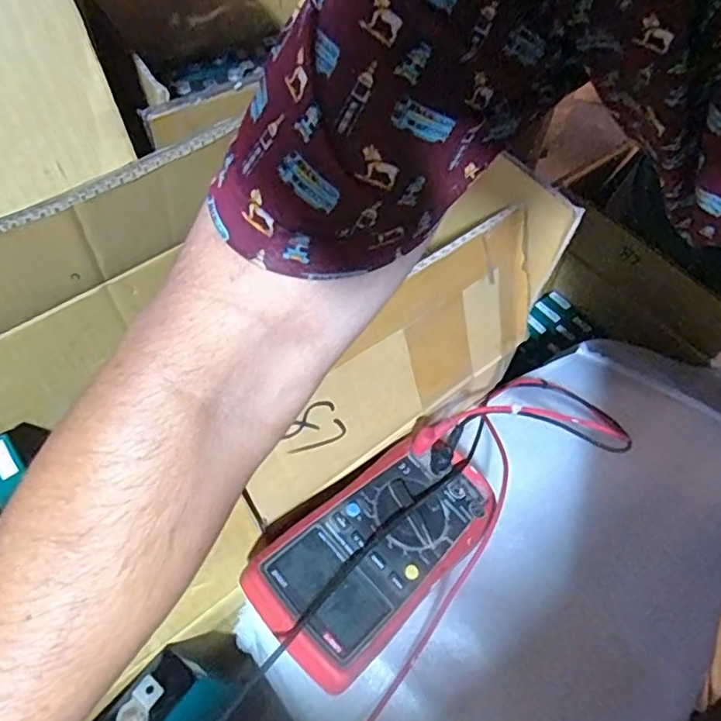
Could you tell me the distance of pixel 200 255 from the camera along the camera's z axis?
22.1 cm

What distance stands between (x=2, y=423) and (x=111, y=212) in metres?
0.246

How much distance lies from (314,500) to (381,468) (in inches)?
2.03

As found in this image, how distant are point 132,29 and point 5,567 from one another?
22.44 inches

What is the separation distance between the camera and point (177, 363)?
0.711ft

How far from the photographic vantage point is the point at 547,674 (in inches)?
14.14

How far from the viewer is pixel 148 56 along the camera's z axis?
635 millimetres

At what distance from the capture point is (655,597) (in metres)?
0.404

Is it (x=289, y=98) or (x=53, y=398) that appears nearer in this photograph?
(x=289, y=98)

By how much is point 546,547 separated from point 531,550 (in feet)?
0.042

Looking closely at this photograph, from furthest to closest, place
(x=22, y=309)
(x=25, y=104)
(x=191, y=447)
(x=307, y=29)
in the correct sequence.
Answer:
1. (x=22, y=309)
2. (x=25, y=104)
3. (x=191, y=447)
4. (x=307, y=29)

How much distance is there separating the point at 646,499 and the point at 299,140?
41.0cm

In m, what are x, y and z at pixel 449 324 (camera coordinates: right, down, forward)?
(0.061, -0.025, 0.405)

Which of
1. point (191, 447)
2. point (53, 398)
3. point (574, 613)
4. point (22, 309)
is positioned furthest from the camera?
point (53, 398)

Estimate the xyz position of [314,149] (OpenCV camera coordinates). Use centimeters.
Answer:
(-1.6, -7.2, 20.1)

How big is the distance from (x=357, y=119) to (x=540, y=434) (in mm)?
371

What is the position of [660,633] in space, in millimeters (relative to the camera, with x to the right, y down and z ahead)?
(195, 178, 383)

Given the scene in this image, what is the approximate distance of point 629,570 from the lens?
1.375 ft

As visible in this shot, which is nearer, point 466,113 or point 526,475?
point 466,113

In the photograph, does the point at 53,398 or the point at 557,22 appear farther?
the point at 53,398

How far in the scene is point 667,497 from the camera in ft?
1.552

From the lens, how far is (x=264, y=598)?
327mm

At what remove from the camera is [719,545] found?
1.450ft
